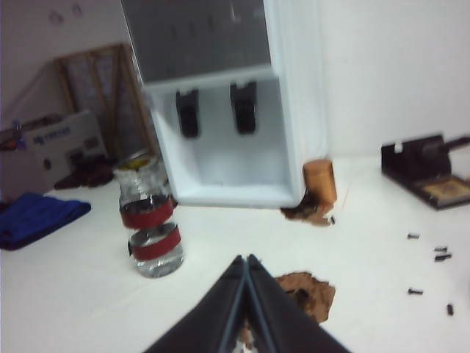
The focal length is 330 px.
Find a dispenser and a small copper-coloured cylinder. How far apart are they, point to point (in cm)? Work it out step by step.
Dispenser: at (221, 104), depth ~ 55.7 cm
Small copper-coloured cylinder: at (321, 181), depth ~ 52.9 cm
Gap in the image plane ~ 20.5 cm
Depth gap = 55.7 - 52.9 = 2.8 cm
Total distance = sqrt(gap in the image plane**2 + depth gap**2) = sqrt(20.5**2 + 2.8**2) = 20.7 cm
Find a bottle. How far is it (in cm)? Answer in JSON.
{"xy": [148, 214], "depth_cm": 41.2}
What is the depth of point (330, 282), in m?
0.38
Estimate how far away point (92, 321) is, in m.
0.39
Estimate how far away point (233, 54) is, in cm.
46.6
